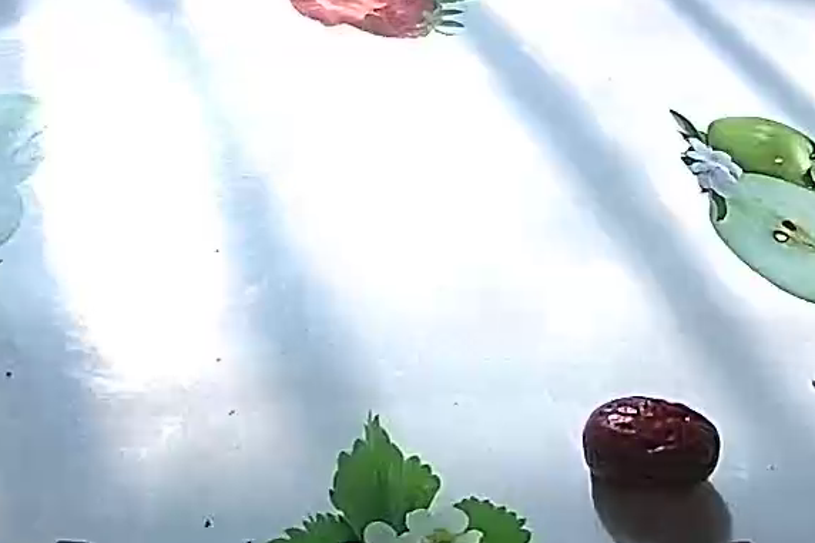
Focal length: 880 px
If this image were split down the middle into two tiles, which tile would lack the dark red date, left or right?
left

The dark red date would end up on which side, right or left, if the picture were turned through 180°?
left

